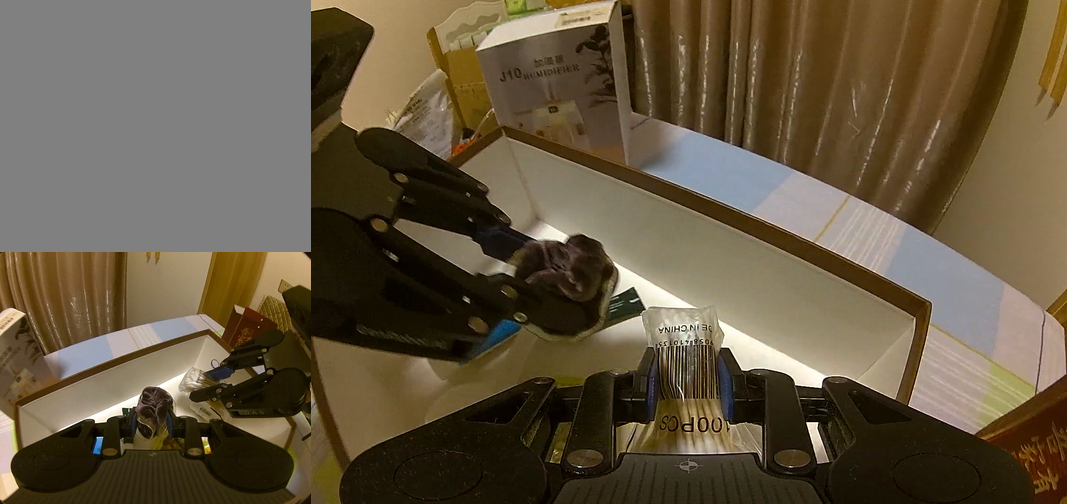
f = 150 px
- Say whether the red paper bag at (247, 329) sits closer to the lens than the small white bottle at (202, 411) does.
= No.
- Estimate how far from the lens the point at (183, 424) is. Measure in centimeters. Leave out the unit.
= 10.2
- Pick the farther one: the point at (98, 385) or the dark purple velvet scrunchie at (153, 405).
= point at (98, 385)
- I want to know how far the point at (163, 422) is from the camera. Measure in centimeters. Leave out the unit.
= 13.5
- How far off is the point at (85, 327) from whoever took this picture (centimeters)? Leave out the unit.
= 119.6
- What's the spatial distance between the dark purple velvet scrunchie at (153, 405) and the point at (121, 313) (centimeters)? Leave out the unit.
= 132.7
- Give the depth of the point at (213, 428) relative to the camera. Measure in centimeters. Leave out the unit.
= 8.0
